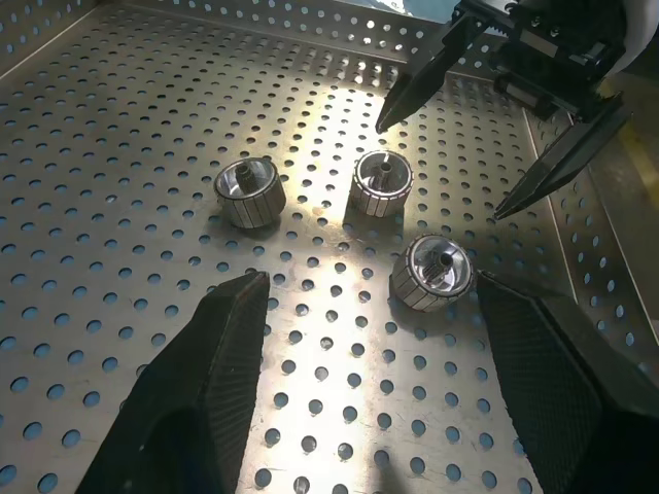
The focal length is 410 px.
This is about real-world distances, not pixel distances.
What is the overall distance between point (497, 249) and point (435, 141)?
103 millimetres

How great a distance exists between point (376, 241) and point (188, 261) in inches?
4.08

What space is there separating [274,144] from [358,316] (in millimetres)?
140

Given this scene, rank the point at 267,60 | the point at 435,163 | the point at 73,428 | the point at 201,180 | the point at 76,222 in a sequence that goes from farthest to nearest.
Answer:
the point at 267,60
the point at 435,163
the point at 201,180
the point at 76,222
the point at 73,428

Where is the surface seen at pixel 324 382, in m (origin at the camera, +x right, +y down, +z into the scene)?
(-0.003, 0.058, 0.179)

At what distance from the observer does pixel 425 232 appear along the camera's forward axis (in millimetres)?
244

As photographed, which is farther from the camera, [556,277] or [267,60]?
[267,60]

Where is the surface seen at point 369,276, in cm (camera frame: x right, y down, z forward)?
(2.1, 1.4, 21.9)

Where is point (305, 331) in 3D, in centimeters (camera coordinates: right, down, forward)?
(-1.2, 3.9, 19.3)

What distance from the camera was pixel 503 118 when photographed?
33.6cm

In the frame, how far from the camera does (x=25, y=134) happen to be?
0.249 metres

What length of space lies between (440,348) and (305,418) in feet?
0.241

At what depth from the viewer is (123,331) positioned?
7.17 inches

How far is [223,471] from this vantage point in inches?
2.69

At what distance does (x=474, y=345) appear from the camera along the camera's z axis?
0.201 meters

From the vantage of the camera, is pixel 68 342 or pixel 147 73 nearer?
pixel 68 342

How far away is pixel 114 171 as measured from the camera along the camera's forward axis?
240 mm

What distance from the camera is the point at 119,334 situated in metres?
0.181

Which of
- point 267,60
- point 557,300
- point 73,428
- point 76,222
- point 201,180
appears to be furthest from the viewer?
point 267,60

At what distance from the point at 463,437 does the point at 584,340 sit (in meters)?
0.125

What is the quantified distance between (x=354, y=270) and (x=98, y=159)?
0.559ft

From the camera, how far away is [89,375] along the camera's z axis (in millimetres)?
168

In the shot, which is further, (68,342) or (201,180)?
(201,180)
